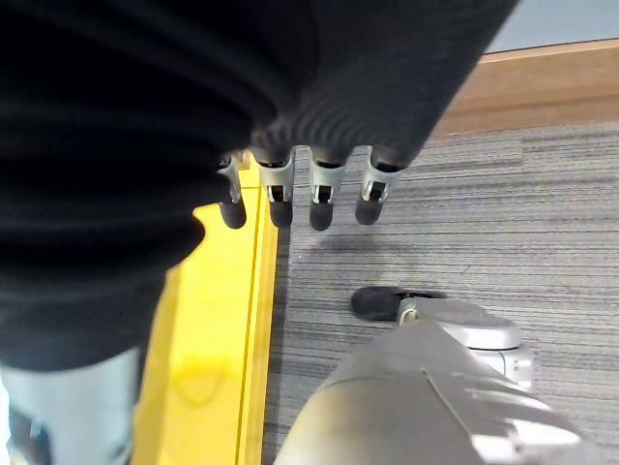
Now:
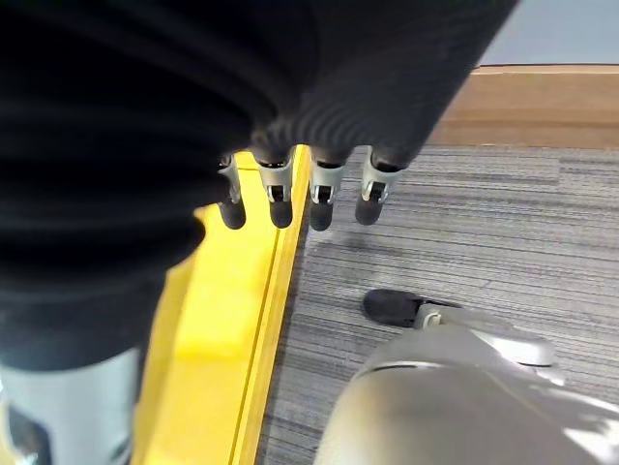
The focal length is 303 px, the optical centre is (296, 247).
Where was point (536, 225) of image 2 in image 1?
[506, 206]
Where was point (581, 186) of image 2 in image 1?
[545, 163]
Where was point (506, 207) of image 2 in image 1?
[476, 193]
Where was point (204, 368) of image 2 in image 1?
[199, 388]
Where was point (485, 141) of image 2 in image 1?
[448, 132]
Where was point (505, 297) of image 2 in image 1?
[485, 280]
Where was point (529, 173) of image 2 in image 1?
[494, 157]
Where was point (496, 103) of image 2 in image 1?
hidden
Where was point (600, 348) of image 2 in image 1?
[583, 318]
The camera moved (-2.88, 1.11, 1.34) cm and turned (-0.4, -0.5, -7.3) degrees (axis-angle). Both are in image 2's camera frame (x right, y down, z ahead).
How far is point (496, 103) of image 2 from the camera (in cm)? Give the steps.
Same point in image 1: hidden, so can't triangulate
Depth: about 48.3 cm
